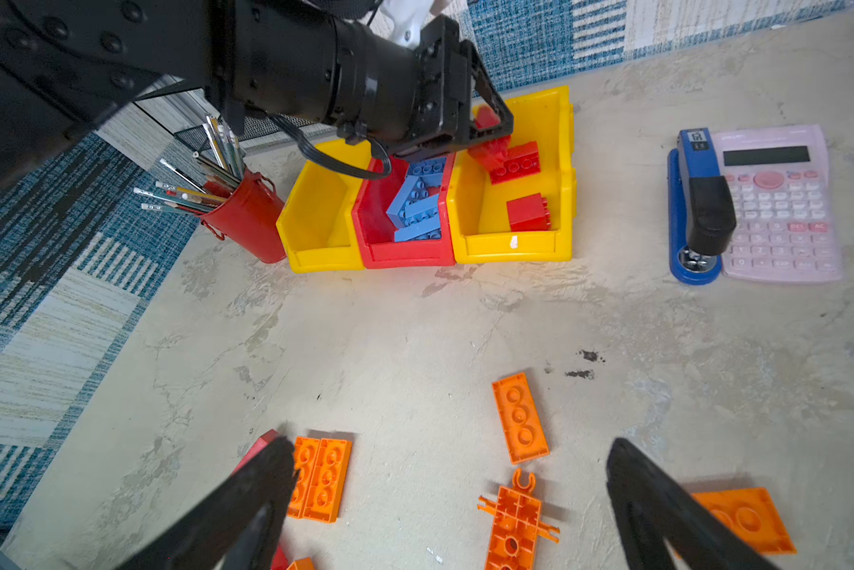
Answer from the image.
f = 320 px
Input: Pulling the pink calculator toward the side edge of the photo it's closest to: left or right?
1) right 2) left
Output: 1
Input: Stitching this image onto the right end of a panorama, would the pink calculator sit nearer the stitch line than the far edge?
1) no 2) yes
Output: 1
